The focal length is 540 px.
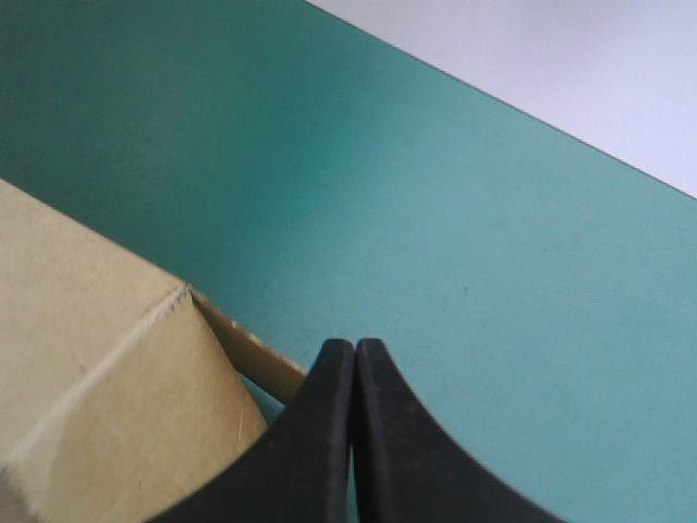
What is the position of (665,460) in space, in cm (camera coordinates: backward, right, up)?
(-43.9, 25.8, -18.1)

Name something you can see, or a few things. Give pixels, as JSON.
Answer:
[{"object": "box", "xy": [99, 372]}]

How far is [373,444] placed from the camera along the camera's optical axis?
79mm

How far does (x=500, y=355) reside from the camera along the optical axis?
18.30 inches

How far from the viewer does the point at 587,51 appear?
2.049ft

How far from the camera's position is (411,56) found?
0.606m

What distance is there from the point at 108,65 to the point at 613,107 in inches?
21.33

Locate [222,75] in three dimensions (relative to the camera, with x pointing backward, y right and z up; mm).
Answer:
(-570, -132, 169)

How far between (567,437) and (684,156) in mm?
334

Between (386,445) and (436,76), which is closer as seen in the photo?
(386,445)

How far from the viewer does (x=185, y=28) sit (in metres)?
0.593

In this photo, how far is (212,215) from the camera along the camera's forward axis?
0.500m

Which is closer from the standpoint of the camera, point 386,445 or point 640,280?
point 386,445

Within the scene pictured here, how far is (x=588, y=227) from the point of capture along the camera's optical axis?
52.9 centimetres

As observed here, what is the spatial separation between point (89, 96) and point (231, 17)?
0.579 ft

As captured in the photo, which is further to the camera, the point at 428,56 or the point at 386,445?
the point at 428,56

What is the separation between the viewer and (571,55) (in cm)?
62.0
